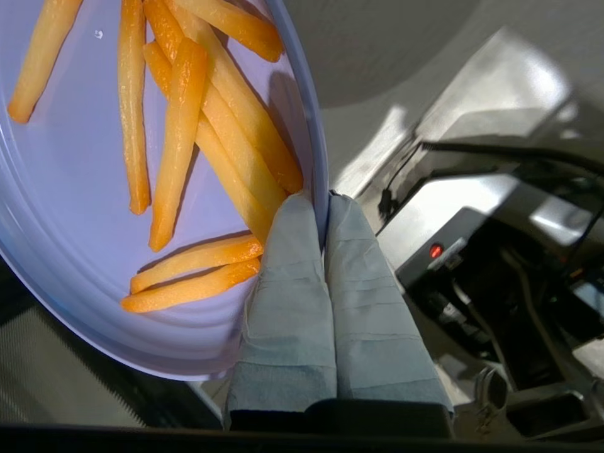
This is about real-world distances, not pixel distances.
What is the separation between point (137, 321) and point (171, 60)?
11.4cm

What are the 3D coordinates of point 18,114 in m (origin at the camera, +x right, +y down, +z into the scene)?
(-0.126, -0.050, 0.172)

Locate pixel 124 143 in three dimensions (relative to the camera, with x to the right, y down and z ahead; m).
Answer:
(-0.072, -0.033, 0.160)

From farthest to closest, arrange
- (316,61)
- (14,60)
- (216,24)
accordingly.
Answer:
(316,61) → (14,60) → (216,24)

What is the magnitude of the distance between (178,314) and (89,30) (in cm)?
12.0

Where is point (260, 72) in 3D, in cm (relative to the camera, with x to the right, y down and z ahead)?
(-1.3, -4.7, 12.3)

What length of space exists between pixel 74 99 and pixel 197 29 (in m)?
0.075

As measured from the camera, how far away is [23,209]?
0.609 feet

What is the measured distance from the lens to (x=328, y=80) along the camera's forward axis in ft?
0.745

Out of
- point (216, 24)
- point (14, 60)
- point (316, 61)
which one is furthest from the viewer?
point (316, 61)

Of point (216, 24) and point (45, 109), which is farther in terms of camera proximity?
point (45, 109)

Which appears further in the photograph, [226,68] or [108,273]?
[108,273]

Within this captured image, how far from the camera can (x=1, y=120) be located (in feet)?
0.582

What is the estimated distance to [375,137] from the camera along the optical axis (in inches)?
9.11

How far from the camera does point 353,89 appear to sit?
224 mm

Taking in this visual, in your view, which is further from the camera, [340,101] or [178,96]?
[340,101]

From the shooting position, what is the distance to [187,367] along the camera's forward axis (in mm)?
165

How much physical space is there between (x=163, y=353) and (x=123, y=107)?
0.338ft

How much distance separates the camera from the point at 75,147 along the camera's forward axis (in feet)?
0.574

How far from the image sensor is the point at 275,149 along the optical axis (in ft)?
0.410

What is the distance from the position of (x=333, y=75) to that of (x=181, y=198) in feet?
0.383

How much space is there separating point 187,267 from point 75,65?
9.4 cm

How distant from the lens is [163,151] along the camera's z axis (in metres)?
0.143
